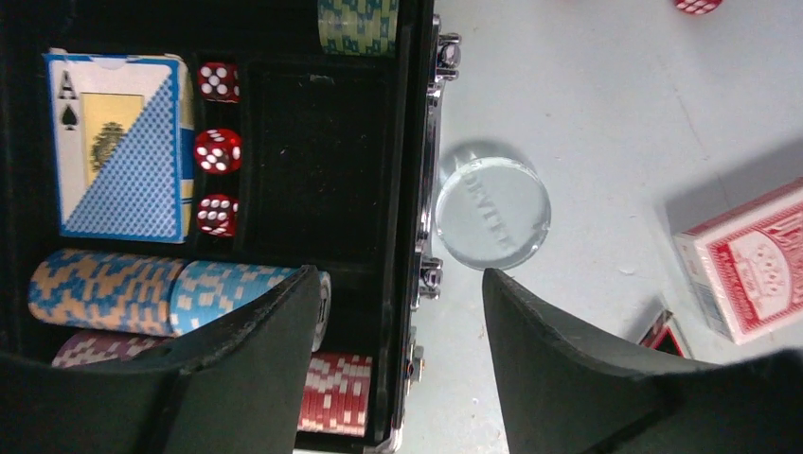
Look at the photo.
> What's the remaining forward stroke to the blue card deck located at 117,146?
Close to 7.6 cm.
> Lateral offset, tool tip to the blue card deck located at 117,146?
I'd say 13.8 cm to the left.
